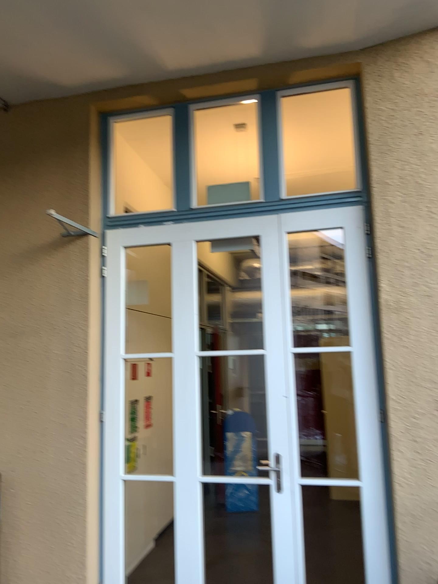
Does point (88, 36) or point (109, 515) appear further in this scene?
point (109, 515)

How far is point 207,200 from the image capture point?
11.2 feet

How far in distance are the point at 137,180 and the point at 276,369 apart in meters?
2.20

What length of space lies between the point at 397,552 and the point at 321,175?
327cm

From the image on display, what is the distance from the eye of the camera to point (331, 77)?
3.10 metres

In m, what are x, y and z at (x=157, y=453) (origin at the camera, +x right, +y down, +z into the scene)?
(-0.59, 1.63, 4.72)

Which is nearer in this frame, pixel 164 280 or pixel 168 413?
pixel 164 280

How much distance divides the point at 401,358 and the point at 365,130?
1395 mm

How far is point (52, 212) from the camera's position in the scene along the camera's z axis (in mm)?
3428

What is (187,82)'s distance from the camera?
3.28 metres

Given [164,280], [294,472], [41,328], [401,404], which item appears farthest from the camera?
[164,280]

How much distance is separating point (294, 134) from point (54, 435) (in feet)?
9.73

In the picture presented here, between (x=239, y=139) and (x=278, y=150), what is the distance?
1012 mm

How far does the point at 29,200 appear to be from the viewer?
11.4 ft

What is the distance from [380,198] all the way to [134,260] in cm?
212

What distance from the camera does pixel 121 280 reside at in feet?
11.3

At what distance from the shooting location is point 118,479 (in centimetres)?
315

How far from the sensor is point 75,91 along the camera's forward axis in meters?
3.41

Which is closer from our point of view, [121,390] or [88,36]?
[88,36]

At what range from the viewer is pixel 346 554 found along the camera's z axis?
402cm

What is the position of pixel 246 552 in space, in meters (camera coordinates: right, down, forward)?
(0.24, 2.28, 4.16)

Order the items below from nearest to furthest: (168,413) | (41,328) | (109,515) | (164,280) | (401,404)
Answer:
(401,404), (109,515), (41,328), (164,280), (168,413)

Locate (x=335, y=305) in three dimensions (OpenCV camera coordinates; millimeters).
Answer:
(750, 128, 3105)
